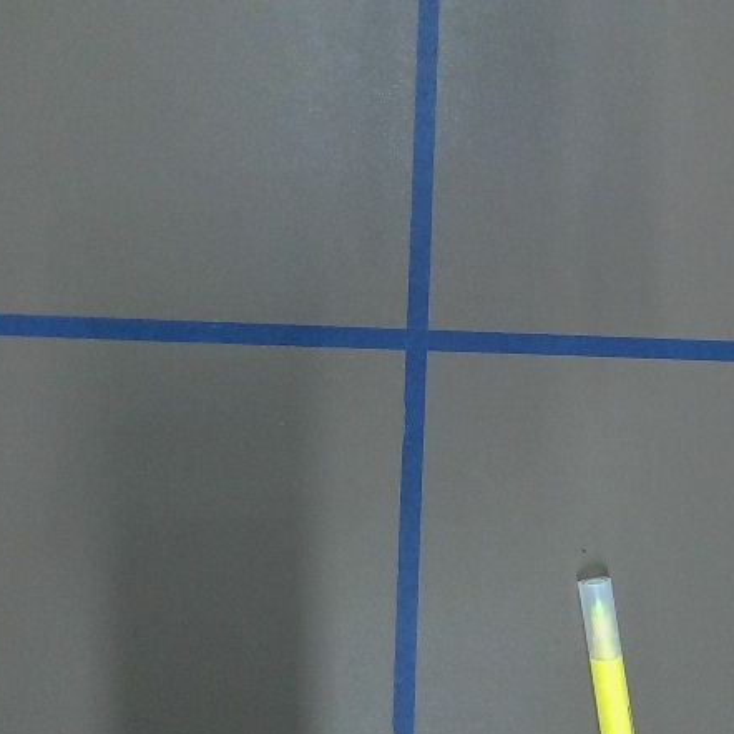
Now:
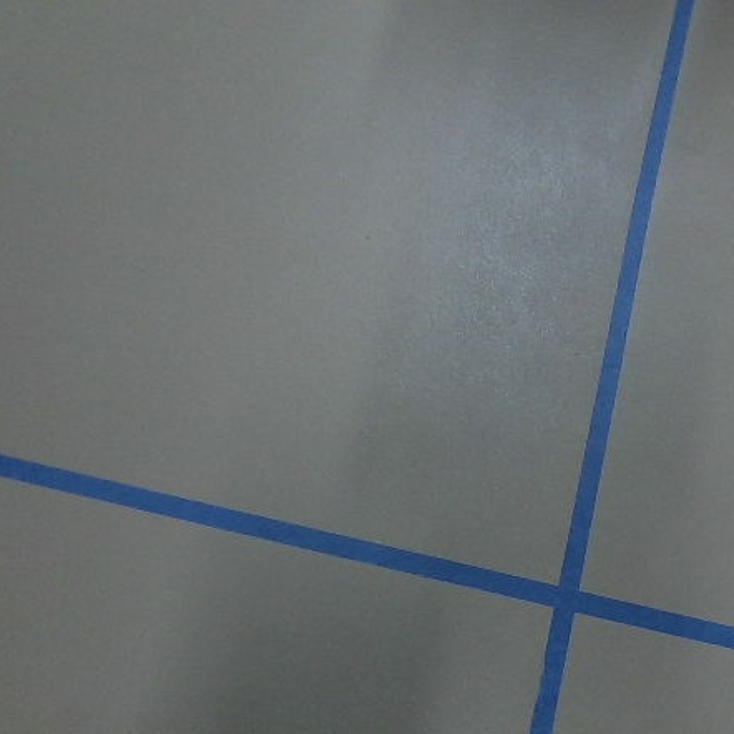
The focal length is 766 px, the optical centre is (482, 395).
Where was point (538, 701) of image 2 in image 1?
[406, 440]
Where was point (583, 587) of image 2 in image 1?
[432, 326]
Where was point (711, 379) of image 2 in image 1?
[535, 87]
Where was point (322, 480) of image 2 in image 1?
[144, 270]
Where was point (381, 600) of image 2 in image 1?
[232, 376]
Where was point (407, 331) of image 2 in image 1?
[198, 93]
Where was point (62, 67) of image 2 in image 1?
out of view
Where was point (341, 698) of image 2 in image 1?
[213, 473]
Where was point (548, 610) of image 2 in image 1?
[401, 353]
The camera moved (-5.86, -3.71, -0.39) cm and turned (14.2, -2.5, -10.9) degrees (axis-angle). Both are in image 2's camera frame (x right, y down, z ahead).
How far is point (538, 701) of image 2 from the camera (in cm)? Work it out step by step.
Same point in image 1: (406, 440)
Lens distortion: small
Corrected for the turn = (406, 440) rotated by (-14.2, 2.5, 10.9) degrees = (411, 623)
Parallax in x = 411 - 538 = -127 px
Pixels from centre = 411 - 482 = -71 px
Depth = (focal length · move right - pixels from centre · move ahead) / parallax = (766 · (-5.86) - (-71) · (-0.39)) / (-127) = (-4488.76 - 27.69) / (-127) = -4516.45 / (-127) = 35.6 cm
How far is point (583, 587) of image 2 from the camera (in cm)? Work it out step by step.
Same point in image 1: (432, 326)
Lens distortion: small
Corrected for the turn = (432, 326) rotated by (-14.2, 2.5, 10.9) degrees = (461, 511)
Parallax in x = 461 - 583 = -122 px
Pixels from centre = 461 - 482 = -21 px
Depth = (focal length · move right - pixels from centre · move ahead) / parallax = (766 · (-5.86) - (-21) · (-0.39)) / (-122) = (-4488.76 - 8.19) / (-122) = -4496.95 / (-122) = 36.9 cm
